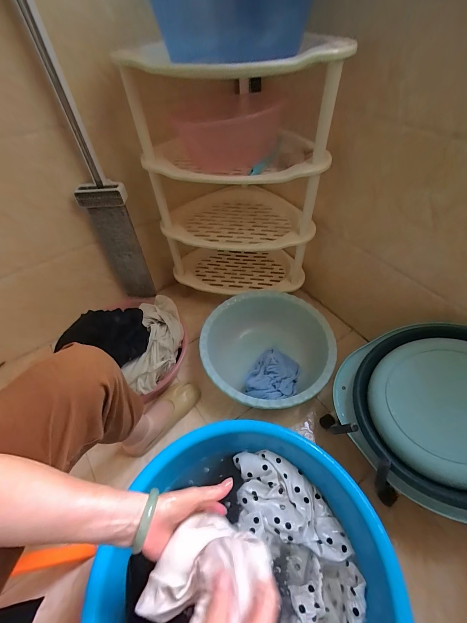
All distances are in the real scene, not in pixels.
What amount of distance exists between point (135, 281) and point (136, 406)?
1.501 ft

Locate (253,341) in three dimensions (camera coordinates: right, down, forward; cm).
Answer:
(6.6, 9.9, 89.0)

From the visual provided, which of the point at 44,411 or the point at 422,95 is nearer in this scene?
the point at 44,411

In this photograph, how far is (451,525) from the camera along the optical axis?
0.575m

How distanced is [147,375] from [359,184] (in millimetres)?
712

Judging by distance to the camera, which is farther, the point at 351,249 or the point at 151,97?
the point at 351,249

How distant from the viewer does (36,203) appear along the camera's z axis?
660 mm

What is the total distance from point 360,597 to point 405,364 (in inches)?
16.62

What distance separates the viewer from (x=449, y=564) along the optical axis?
544 mm

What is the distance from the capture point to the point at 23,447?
31.4cm

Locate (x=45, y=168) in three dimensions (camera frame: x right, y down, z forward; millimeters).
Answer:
(-424, -323, 611)

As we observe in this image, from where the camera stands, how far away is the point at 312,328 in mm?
838

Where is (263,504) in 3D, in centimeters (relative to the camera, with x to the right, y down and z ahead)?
(6.2, 40.0, 56.3)

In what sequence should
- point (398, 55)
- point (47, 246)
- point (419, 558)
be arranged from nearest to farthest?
point (398, 55) → point (419, 558) → point (47, 246)

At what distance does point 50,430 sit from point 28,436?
0.071 ft

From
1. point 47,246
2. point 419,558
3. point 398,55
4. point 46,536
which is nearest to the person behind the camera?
point 46,536

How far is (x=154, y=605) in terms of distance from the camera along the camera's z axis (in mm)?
319

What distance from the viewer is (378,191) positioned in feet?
2.169

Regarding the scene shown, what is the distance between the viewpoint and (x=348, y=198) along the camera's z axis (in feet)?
2.424

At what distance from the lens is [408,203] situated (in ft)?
2.036

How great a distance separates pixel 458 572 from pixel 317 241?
852 mm

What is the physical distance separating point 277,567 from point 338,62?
0.929m
